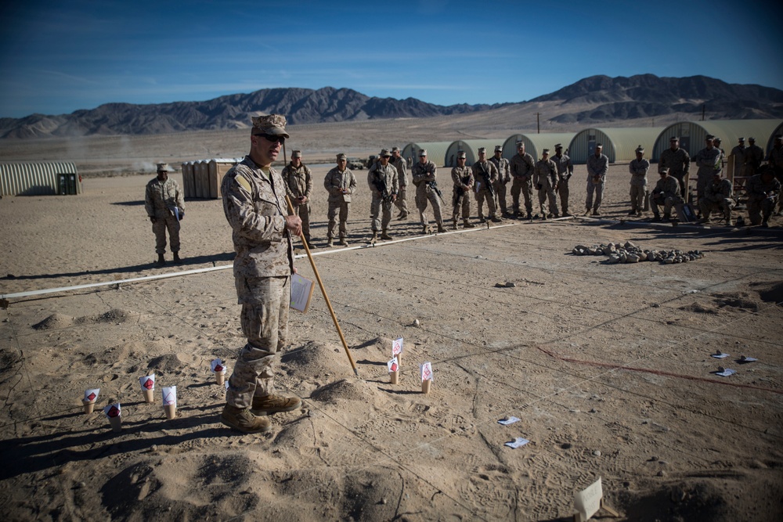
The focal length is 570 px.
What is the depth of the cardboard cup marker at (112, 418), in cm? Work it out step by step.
Edges: (112, 403), (116, 432)
Real size across the view ≈ 21.1 cm
Size in the image = √((116 − 112)² + (432 − 403)²) = 29 px
Depth = focal length × real size ÷ size in the image = 570 × 21.1 ÷ 29 = 414.7 cm
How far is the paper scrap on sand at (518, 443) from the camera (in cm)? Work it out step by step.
Edges: (504, 445), (529, 441)
Real size across the view ≈ 17.3 cm
Size in the image = √((529 − 504)² + (445 − 441)²) = 25 px
Depth = focal length × real size ÷ size in the image = 570 × 17.3 ÷ 25 = 394.4 cm
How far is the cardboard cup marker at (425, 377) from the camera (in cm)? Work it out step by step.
Edges: (425, 361), (428, 393)
Real size across the view ≈ 25.5 cm
Size in the image = √((428 − 425)² + (393 − 361)²) = 32 px
Depth = focal length × real size ÷ size in the image = 570 × 25.5 ÷ 32 = 454.2 cm
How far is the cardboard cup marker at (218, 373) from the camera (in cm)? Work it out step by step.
Edges: (212, 360), (223, 384)
Real size across the view ≈ 23.7 cm
Size in the image = √((223 − 212)² + (384 − 360)²) = 26 px
Depth = focal length × real size ÷ size in the image = 570 × 23.7 ÷ 26 = 519.6 cm
